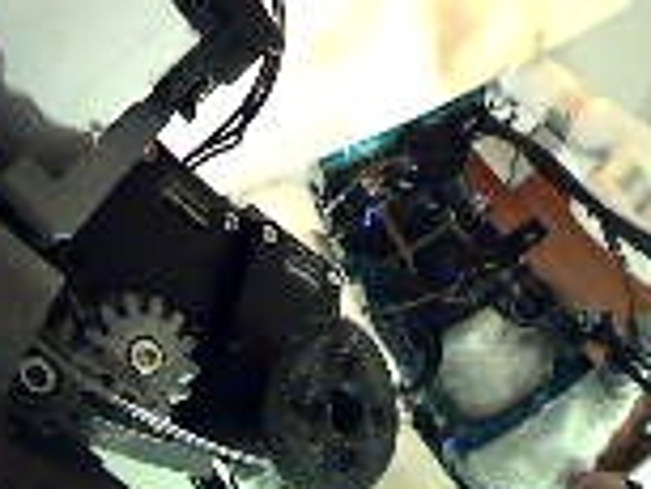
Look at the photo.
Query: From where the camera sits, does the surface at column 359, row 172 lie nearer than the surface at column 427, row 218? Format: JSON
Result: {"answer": true}
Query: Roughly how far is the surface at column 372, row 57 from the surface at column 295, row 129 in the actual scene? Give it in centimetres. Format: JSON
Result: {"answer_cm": 11.8}
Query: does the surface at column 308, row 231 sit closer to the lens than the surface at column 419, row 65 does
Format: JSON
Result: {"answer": false}
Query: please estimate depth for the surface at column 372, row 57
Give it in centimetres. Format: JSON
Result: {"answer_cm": 28.6}
